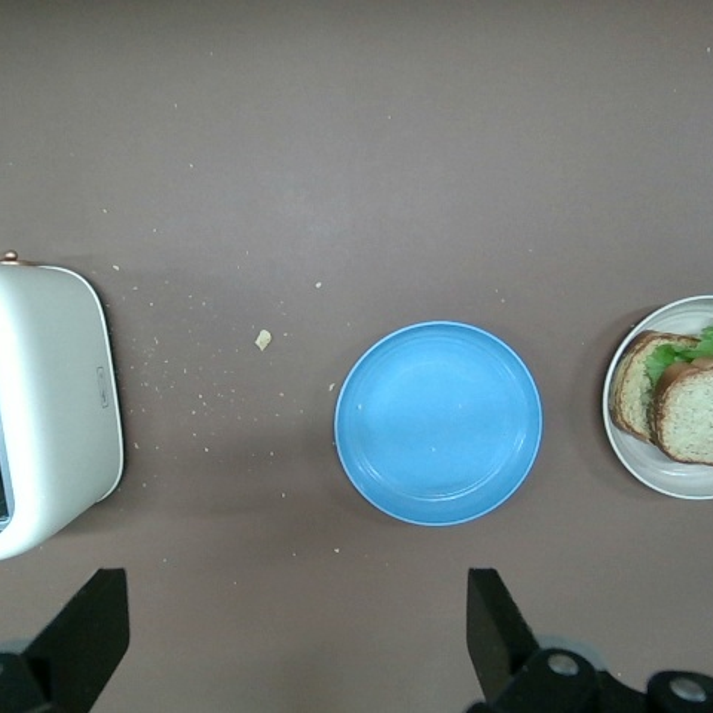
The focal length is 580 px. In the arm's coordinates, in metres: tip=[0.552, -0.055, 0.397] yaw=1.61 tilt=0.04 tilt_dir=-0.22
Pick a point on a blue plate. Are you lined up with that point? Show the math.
Blue plate: pixel (438, 416)
Going straight down, the gripper lands at: (330, 374)
Error right in the image ~ 0.105 m
Error up in the image ~ -0.043 m
Image right, in the arm's axes = (cos(yaw), sin(yaw)) = (cos(1.61), sin(1.61)) = (-0.039, 0.999)
Image up, in the arm's axes = (-sin(yaw), cos(yaw)) = (-0.999, -0.039)
Move = error right * image right + error up * image up = 0.105 * (-0.039, 0.999) + (-0.043) * (-0.999, -0.039) = (0.039, 0.107) m
Goal = tip + move = (0.552, -0.055) + (0.039, 0.107) = (0.591, 0.052) m
Length of the move = sqrt(0.039**2 + 0.107**2) = 0.114 m
Lined up (within 0.02 m)? 0.114 >= 0.02, so no
